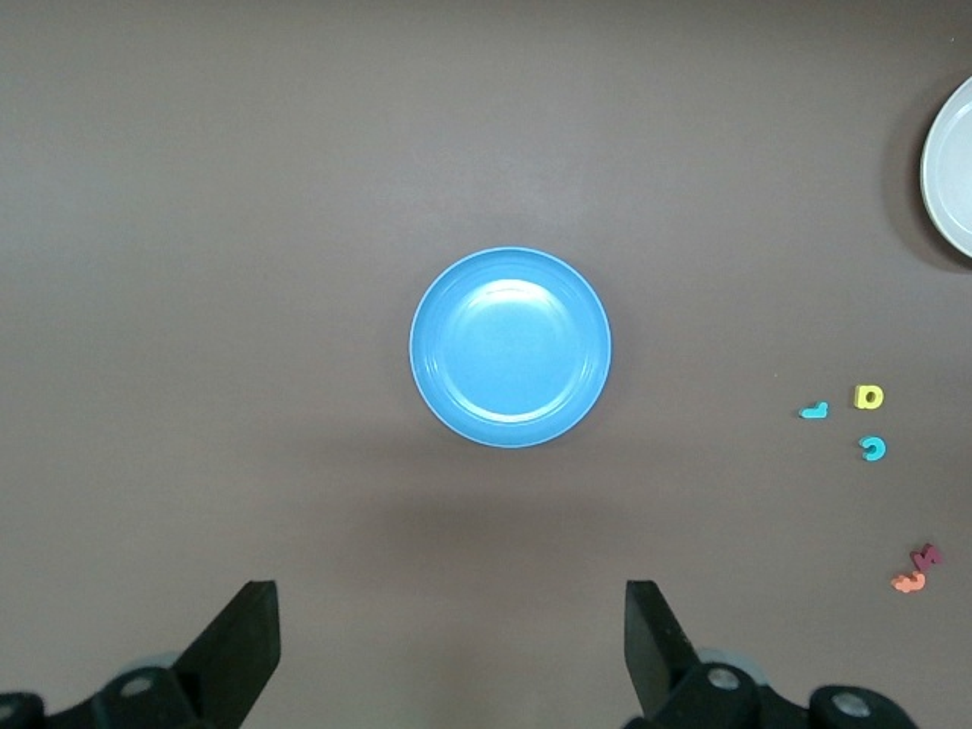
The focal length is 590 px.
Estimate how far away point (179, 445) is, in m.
0.611
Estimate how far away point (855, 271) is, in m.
0.583
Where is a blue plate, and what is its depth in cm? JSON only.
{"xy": [511, 333], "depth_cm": 59.0}
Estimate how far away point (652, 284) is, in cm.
58.7
